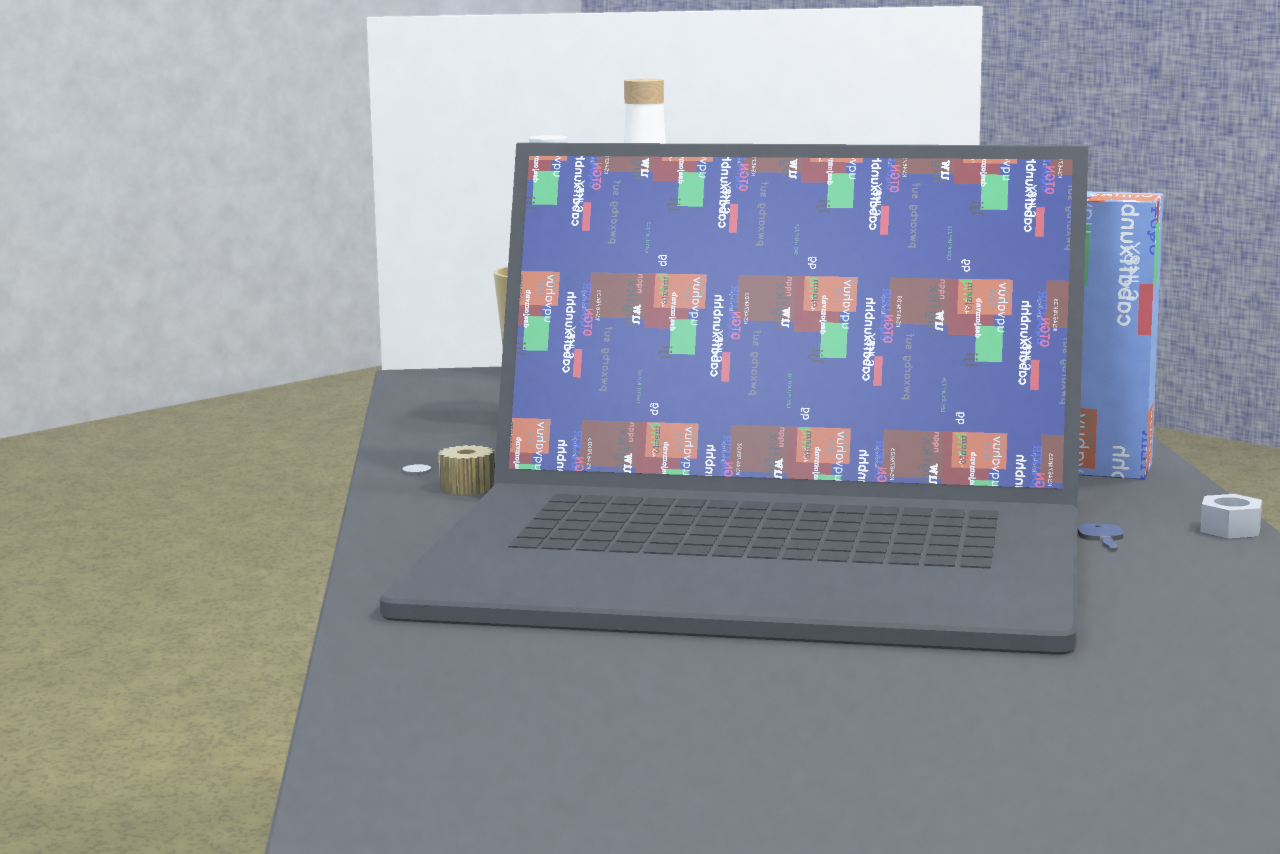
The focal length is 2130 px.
Query: Roughly how far is the key located at x=1101, y=534 from the nut located at x=1231, y=516 in the actual scene?
A) 0.28 metres
B) 0.14 metres
C) 0.07 metres
Result: C
Query: Depth to the gear located at x=466, y=470, please.
A) 1.33 metres
B) 0.78 metres
Result: A
Query: The laptop located at x=783, y=398 and the spot at x=759, y=6: which is further from the camera?
A) the spot at x=759, y=6
B) the laptop located at x=783, y=398
Result: A
Query: Distance of the gear located at x=466, y=470 relative to the spot at x=1045, y=241?
A) 0.53 metres
B) 0.38 metres
C) 0.75 metres
D) 0.27 metres
Result: B
Query: If you measured straight from the spot at x=759, y=6 to the laptop located at x=783, y=398 with a ruler, what would you get?
A) 10.12 metres
B) 6.70 metres
C) 2.93 metres
D) 4.43 metres
Result: D
Query: Please tell me the depth of the nut located at x=1231, y=516 as seen from the camera.
A) 1.93 metres
B) 1.21 metres
Result: B
Query: Depth ordering question: the key located at x=1101, y=534 in front of the spot at x=492, y=12 relative to the camera?
A) No
B) Yes
Result: B
Query: Compute the depth of the spot at x=953, y=495 in camera coordinates.
A) 1.98 metres
B) 1.26 metres
Result: B
